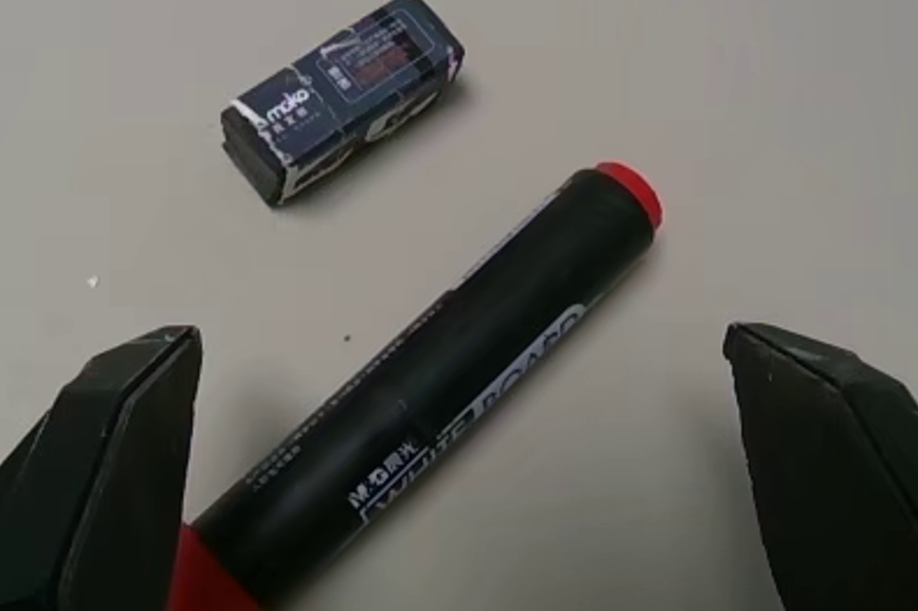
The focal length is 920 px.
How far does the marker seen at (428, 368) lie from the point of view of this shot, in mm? 143mm
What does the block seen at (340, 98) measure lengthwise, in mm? 45mm
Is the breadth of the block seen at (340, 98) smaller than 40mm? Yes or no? Yes
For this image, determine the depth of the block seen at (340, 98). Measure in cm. 15.6cm
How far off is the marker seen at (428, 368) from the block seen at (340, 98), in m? 0.049m
